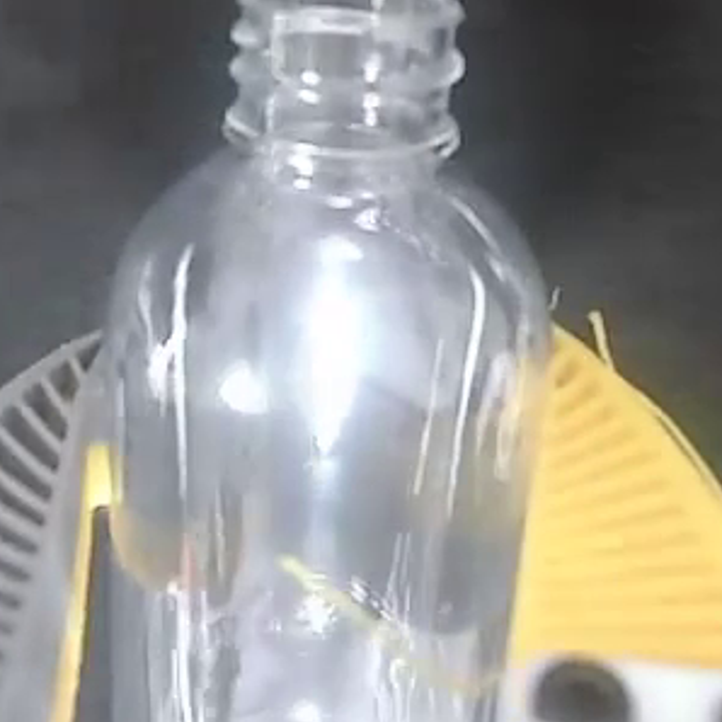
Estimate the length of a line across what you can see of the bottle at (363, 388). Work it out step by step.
Real size ~ 4.6 cm
Edges: (98, 388), (543, 388)
Size in pixels = 543 - 98 = 445 px
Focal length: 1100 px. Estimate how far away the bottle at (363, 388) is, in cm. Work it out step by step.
Distance from the camera = focal length * real size / size in pixels = 1100 * 4.6 / 445 = 11.4 cm
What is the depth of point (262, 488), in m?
0.106
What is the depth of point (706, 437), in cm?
14.6
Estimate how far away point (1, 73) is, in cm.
14.3
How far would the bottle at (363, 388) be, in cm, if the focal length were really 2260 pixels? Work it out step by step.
Distance from the camera = focal length * real size / size in pixels = 2260 * 4.6 / 445 = 23.4 cm
